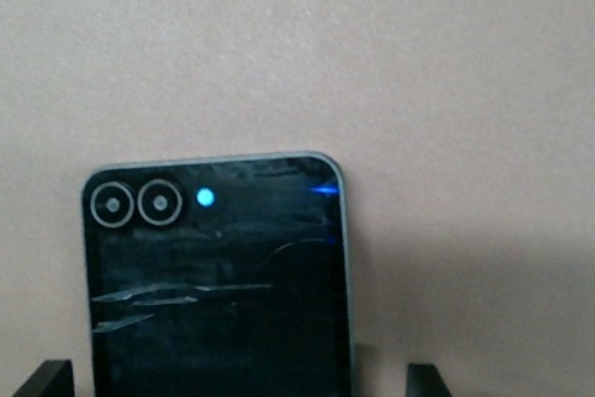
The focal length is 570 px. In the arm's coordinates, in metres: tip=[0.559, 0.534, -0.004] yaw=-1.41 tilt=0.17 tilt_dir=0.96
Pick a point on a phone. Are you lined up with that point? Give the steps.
Phone: pixel (218, 317)
Where the gripper would land: (245, 377)
Offset right in the image ≈ -0.005 m
Offset up in the image ≈ 0.020 m
Image right, in the arm's axes = (cos(yaw), sin(yaw)) = (cos(-1.41), sin(-1.41)) = (0.160, -0.987)
Image up, in the arm's axes = (-sin(yaw), cos(yaw)) = (0.987, 0.160)
Move = offset right × image right + offset up × image up = -0.005 × (0.160, -0.987) + 0.020 × (0.987, 0.160) = (0.019, 0.008) m
Target = tip + move = (0.559, 0.534) + (0.019, 0.008) = (0.578, 0.542) m
Distance to move = √(0.019² + 0.008²) = 0.021 m
Lined up (within 0.02 m)? 0.021 ≥ 0.02, so no
